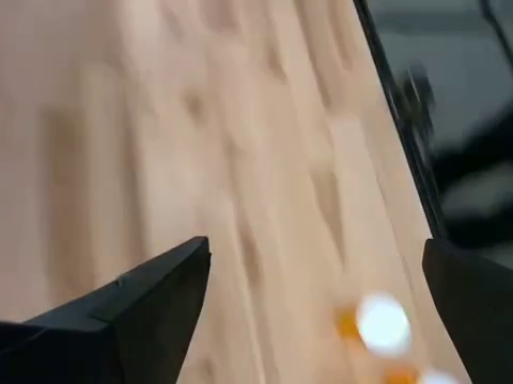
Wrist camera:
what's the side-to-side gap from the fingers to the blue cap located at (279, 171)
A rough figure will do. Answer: can't see any blue cap
